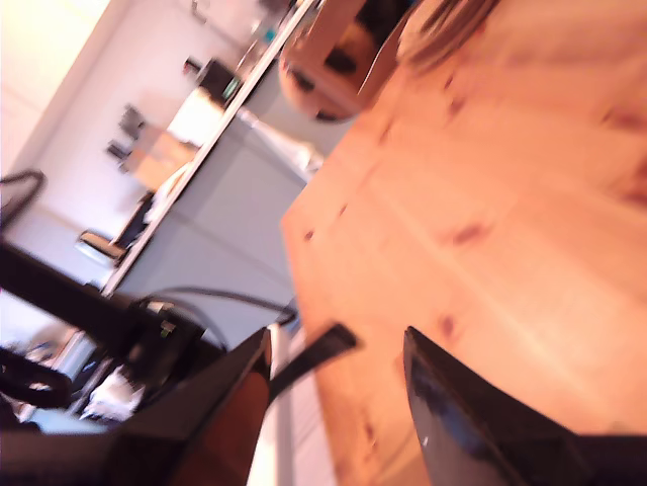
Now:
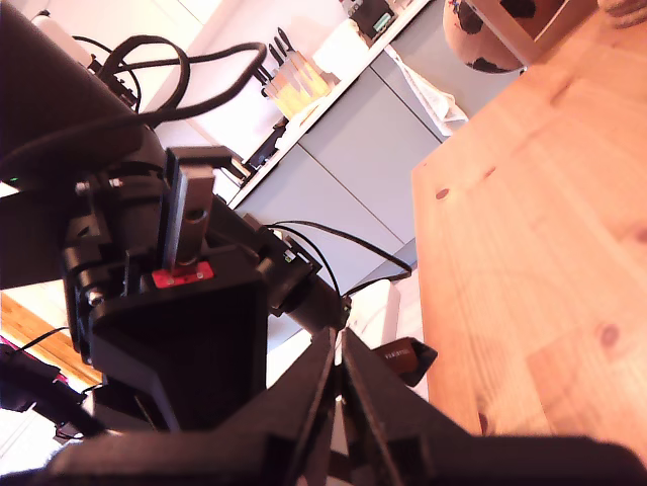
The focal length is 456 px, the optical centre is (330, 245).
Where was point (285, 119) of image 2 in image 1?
[150, 193]
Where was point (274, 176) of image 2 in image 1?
[151, 249]
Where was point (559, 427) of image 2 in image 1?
hidden
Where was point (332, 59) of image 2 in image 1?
[188, 127]
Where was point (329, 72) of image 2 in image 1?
[187, 141]
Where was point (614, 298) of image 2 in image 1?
[445, 293]
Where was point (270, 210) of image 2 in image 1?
[151, 286]
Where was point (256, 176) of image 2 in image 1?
[130, 253]
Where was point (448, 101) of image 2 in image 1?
[308, 150]
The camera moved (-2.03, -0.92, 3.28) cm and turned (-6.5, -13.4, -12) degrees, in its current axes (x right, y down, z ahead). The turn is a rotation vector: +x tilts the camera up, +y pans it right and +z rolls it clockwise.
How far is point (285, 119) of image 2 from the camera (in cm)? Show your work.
Same point in image 1: (150, 193)
Lens distortion: small
Without the rotation = (150, 193) rotated by (6.5, 13.4, 12) degrees = (281, 120)
Disparity in x = 281 - 285 = -4 px, too small to triangulate
Depth by eye ~ 237.0 cm
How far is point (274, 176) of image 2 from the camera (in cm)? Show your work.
Same point in image 1: (151, 249)
Lens distortion: small
Without the rotation = (151, 249) rotated by (6.5, 13.4, 12) degrees = (272, 174)
Disparity in x = 272 - 274 = -2 px, too small to triangulate
Depth by eye ~ 222.4 cm
